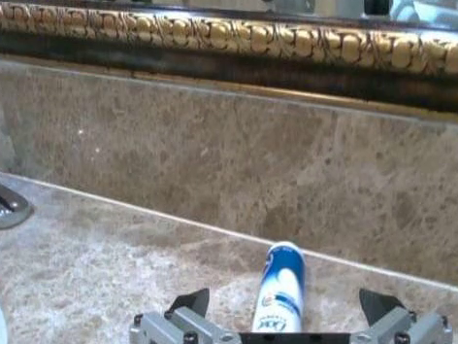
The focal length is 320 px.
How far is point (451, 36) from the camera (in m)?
0.244
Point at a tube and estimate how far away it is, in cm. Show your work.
Location: (279, 287)
Edge pixels: (260, 286), (303, 289)
Size in the image = sqrt((303 - 260)^2 + (289 - 286)^2) = 43 px
True size ≈ 3.7 cm
Distance = focal length * true size / size in the image = 320 * 3.7 / 43 = 27.5 cm
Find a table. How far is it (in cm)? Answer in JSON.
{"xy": [101, 267], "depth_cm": 32.5}
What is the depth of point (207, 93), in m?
0.326
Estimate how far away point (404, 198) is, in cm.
30.0
